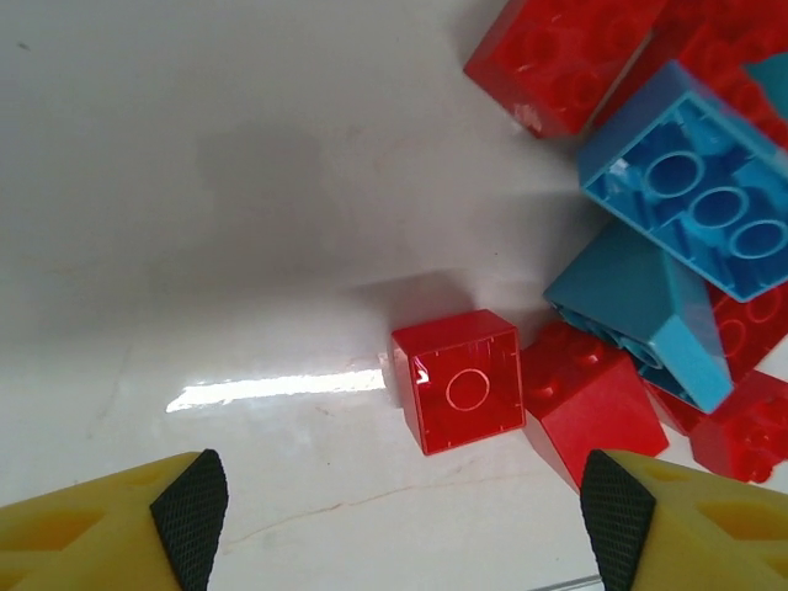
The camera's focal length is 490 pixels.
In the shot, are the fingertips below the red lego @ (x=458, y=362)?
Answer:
yes
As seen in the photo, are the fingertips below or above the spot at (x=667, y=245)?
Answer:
below
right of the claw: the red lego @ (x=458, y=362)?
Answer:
yes
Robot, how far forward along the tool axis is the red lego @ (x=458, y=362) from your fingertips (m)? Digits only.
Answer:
0.040
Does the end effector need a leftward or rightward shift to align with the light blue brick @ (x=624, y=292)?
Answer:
right
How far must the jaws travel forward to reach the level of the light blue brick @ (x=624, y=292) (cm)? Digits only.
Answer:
4.9
